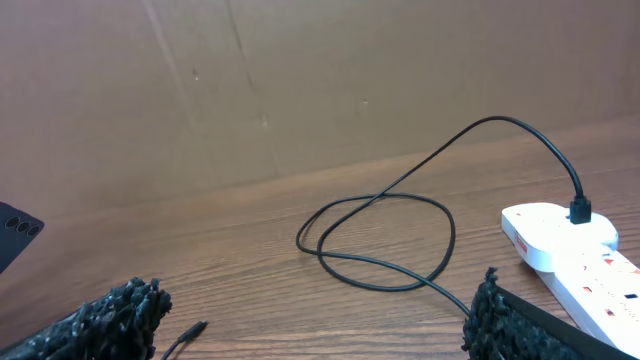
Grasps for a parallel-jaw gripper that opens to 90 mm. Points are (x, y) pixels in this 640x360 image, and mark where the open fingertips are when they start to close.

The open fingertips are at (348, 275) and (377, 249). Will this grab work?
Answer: No

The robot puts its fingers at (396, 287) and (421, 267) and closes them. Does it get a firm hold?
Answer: Yes

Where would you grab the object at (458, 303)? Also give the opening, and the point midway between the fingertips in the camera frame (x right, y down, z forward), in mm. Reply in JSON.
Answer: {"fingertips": [[402, 285], [417, 270]], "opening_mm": 27, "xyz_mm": [96, 103, 336]}

